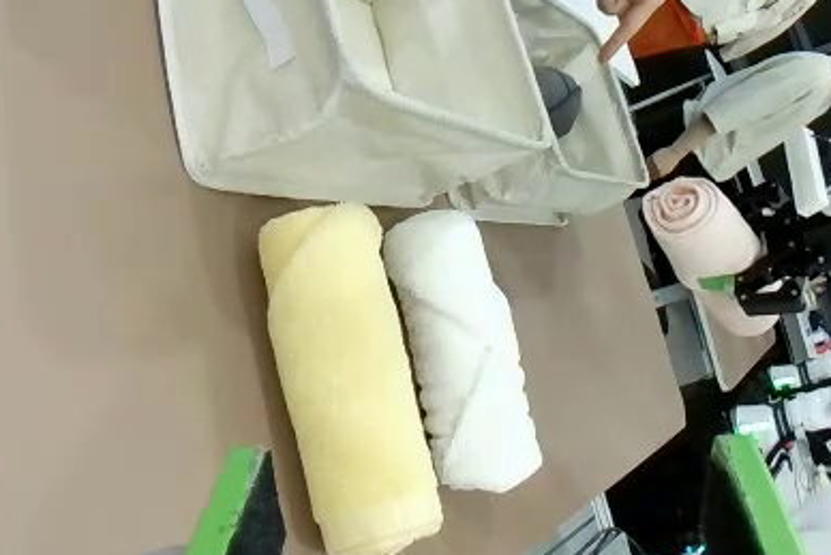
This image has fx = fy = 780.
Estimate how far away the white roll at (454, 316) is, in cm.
57.3
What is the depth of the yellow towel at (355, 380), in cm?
46.7
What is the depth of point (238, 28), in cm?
44.6
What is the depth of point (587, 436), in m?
0.830
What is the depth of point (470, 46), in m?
0.670
